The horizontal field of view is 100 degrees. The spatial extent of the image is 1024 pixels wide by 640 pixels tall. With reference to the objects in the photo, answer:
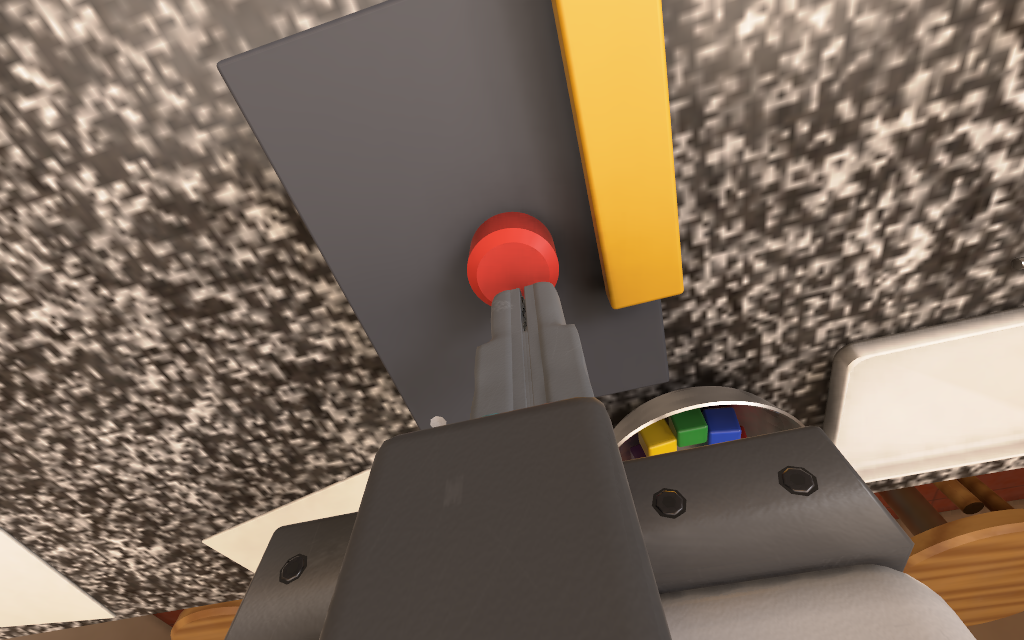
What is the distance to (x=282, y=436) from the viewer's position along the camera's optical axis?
0.948 ft

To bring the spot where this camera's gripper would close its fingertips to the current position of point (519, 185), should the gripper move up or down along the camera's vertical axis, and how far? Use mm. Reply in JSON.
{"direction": "up", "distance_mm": 53}

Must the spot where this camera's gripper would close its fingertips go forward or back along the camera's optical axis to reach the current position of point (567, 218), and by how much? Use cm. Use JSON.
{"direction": "forward", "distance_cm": 2.2}

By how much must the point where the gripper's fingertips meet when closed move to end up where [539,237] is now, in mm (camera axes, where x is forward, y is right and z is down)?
(4, 3, -30)

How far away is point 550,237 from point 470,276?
0.036 metres

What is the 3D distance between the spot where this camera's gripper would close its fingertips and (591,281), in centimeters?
5.0

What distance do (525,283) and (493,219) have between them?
0.029m

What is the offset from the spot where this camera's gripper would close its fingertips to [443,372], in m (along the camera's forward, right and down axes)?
(0.065, -0.042, 0.027)

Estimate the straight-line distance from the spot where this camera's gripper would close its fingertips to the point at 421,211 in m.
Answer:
0.065

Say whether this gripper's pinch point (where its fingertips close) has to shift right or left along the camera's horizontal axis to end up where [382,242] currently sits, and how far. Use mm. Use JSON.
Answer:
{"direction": "left", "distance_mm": 62}

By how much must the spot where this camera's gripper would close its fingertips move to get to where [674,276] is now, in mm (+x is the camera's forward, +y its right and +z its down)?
(15, 58, -17)

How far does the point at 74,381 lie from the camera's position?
261 millimetres

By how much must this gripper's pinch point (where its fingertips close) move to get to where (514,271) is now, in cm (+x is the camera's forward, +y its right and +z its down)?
(0.8, -0.6, -1.8)

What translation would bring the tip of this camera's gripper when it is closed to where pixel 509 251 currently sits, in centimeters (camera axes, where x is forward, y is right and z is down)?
(0.3, -0.8, -2.5)

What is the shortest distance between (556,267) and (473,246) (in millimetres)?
33

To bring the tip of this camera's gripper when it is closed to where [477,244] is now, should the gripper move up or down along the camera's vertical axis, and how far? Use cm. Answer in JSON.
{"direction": "up", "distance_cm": 2.8}

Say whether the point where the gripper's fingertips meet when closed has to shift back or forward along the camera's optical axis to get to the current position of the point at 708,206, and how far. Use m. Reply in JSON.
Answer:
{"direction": "forward", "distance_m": 0.050}

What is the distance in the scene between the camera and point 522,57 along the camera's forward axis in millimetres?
149

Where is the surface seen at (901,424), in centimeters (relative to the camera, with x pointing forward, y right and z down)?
(28.6, 25.6, 6.9)

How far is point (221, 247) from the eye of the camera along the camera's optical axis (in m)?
0.216
